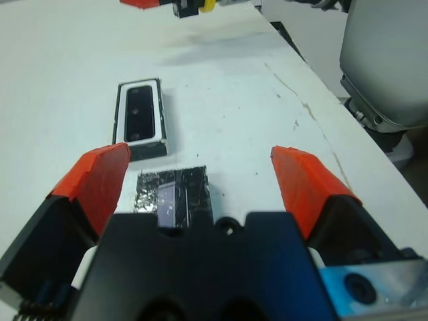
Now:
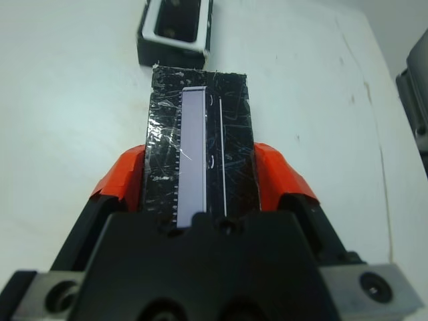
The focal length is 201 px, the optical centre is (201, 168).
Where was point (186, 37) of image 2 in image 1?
[148, 135]
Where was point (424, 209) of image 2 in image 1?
[399, 193]
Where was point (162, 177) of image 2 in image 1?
hidden
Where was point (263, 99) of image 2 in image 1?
[220, 152]
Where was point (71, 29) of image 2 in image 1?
[70, 155]
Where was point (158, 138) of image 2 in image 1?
hidden
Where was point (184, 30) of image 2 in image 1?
[145, 130]
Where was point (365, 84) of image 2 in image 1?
[304, 106]
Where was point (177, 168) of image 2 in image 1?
hidden
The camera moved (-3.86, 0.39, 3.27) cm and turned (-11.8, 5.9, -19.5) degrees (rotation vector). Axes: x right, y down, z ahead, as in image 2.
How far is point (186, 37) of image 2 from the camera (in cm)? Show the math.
Same point in image 1: (148, 135)
Lens distortion: small
Without the rotation = (148, 135) rotated by (11.8, -5.9, 19.5) degrees = (144, 68)
Shift in x = 144 - 186 = -42 px
Pixels from centre = 144 - 201 = -57 px
Depth = (focal length * move right - pixels from centre * move ahead) / shift = (201 * (-3.86) - (-57) * 3.27) / (-42) = (-775.86 - (-186.39)) / (-42) = -589.47 / (-42) = 14.0 cm
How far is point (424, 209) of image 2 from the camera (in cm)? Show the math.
Same point in image 1: (399, 193)
Lens distortion: too large to triangulate
Depth: about 14.6 cm
